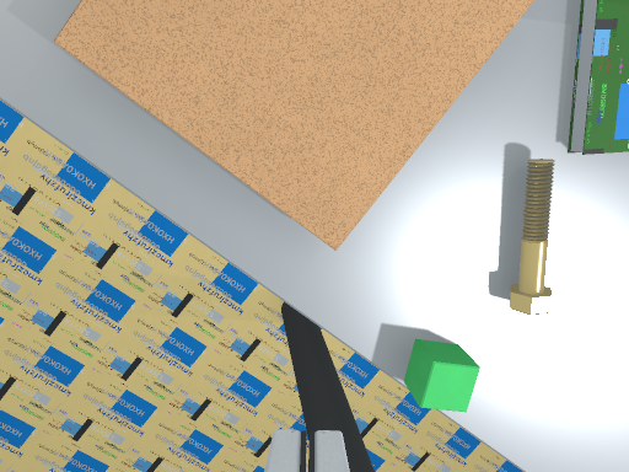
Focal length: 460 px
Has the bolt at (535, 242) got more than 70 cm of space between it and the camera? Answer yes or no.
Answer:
No
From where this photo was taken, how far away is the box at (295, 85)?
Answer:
29.2 cm
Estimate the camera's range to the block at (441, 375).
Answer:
36.2 cm
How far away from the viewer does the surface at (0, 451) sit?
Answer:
132.7 cm
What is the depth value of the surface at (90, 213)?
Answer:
120.7 cm
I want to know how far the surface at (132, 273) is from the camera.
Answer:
126.2 cm
